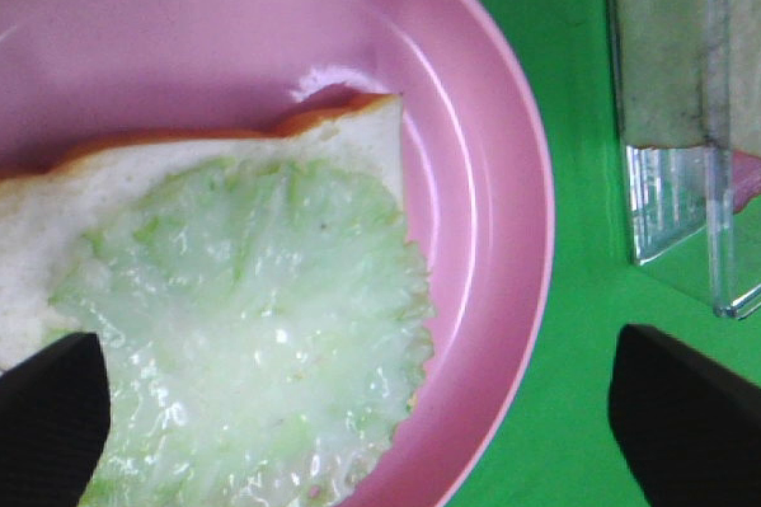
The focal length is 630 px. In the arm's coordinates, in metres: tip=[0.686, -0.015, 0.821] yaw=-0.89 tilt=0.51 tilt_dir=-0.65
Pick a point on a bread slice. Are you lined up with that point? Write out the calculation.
Bread slice: at (19, 223)
Going straight down, the gripper lands at: (248, 273)
Error right in the picture ≈ -0.053 m
Error up in the picture ≈ 0.020 m
Picture right, in the arm's axes = (cos(yaw), sin(yaw)) = (cos(-0.89), sin(-0.89)) = (0.629, -0.777)
Picture up, in the arm's axes = (-sin(yaw), cos(yaw)) = (0.777, 0.629)
Move = error right × picture right + error up × picture up = -0.053 × (0.629, -0.777) + 0.020 × (0.777, 0.629) = (-0.018, 0.054) m
Target = tip + move = (0.686, -0.015) + (-0.018, 0.054) = (0.668, 0.039) m
Distance to move = √((-0.018)² + 0.054²) = 0.057 m
Lined up (within 0.02 m)? 0.057 ≥ 0.02, so no
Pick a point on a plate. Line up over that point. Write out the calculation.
Plate: at (92, 33)
Going straight down, the gripper lands at: (248, 273)
Error right in the picture ≈ -0.033 m
Error up in the picture ≈ 0.063 m
Picture right, in the arm's axes = (cos(yaw), sin(yaw)) = (cos(-0.89), sin(-0.89)) = (0.629, -0.777)
Picture up, in the arm's axes = (-sin(yaw), cos(yaw)) = (0.777, 0.629)
Move = error right × picture right + error up × picture up = -0.033 × (0.629, -0.777) + 0.063 × (0.777, 0.629) = (0.028, 0.065) m
Target = tip + move = (0.686, -0.015) + (0.028, 0.065) = (0.714, 0.050) m
Distance to move = √(0.028² + 0.065²) = 0.071 m
Lined up already (within 0.02 m)? 0.071 ≥ 0.02, so no
